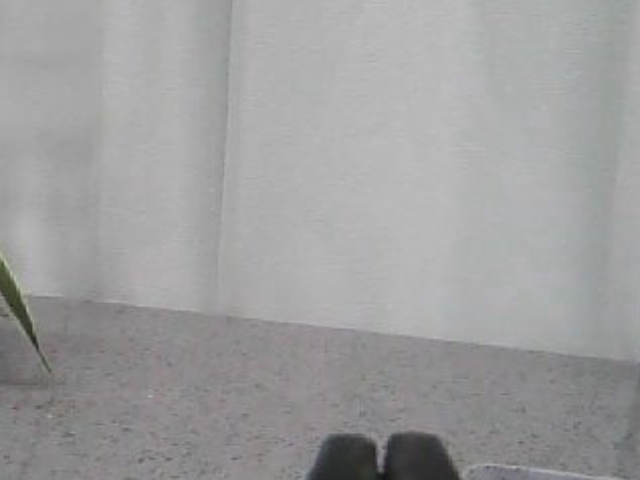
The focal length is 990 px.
Query: Does point 67,206 appear deeper in the image than point 392,424?
Result: Yep.
Query: In terms of depth, which comes first from the camera: point 366,341 or point 35,470?
Result: Point 35,470, it seems.
Query: Any idea how far point 35,470 is from point 37,299?
Result: ~0.243 m
Query: Estimate depth: point 324,236.
Result: I'd estimate 0.652 m.
